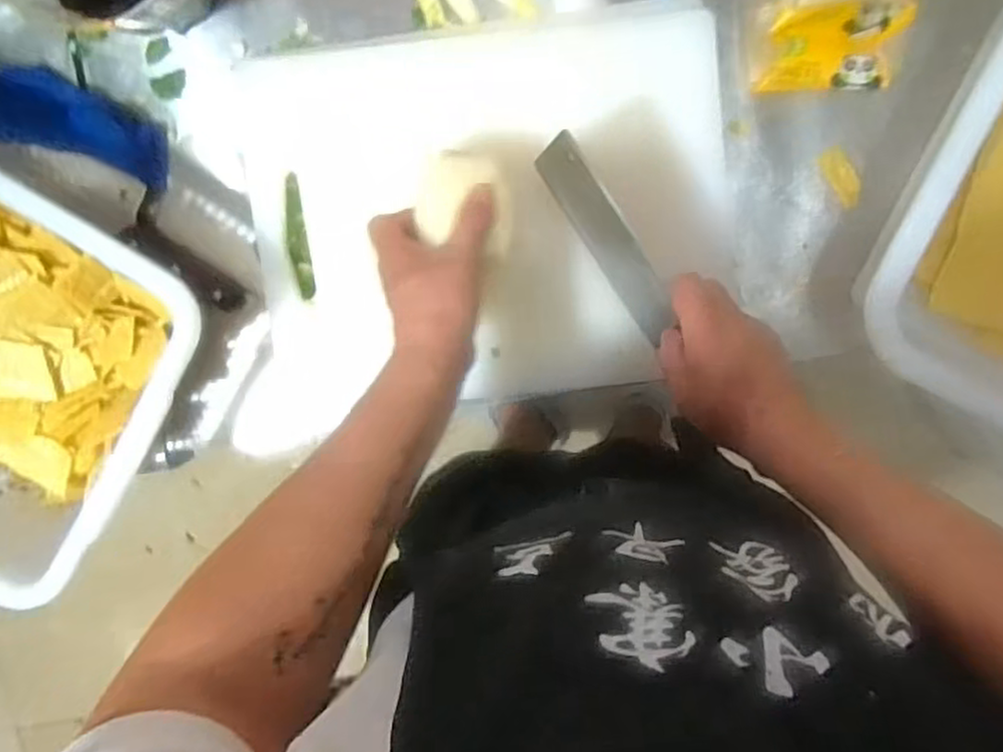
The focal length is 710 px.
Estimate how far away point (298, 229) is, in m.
0.602
